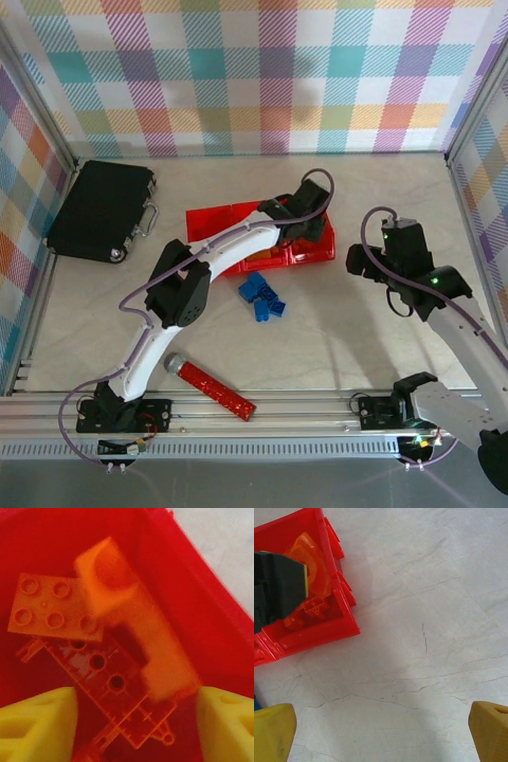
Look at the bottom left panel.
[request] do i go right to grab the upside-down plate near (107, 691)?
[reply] No.
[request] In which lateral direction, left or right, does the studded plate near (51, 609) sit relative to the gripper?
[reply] left
